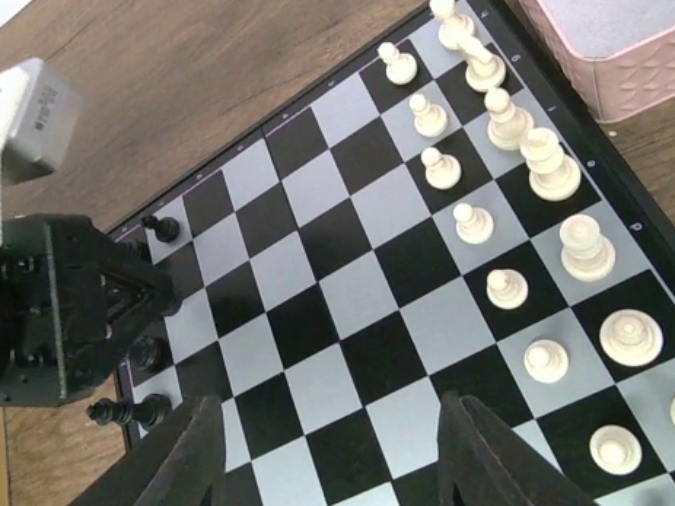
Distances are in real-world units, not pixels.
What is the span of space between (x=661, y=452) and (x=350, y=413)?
118mm

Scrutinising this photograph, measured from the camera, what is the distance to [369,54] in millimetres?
301

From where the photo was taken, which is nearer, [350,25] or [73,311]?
[73,311]

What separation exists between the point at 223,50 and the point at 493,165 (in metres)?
0.219

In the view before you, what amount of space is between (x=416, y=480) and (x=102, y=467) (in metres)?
0.201

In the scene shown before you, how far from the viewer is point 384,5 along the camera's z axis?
0.325m

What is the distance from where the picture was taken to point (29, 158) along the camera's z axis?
0.207 metres

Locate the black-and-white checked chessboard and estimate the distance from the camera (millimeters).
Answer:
(359, 295), 266 millimeters

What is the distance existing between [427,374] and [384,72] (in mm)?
154

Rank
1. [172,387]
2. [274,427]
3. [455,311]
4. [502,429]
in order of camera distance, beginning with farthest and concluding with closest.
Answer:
[172,387], [274,427], [455,311], [502,429]

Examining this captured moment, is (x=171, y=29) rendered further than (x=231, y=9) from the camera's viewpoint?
Yes

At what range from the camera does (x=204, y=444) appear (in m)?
0.089

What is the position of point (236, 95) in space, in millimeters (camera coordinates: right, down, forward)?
(-65, -102, 362)

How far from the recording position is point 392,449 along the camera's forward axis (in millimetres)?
241

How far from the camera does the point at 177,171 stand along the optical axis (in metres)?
0.370

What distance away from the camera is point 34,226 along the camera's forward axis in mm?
189

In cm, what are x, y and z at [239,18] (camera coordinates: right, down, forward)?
(-6.7, -16.1, 38.1)

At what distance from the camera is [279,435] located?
0.267 m
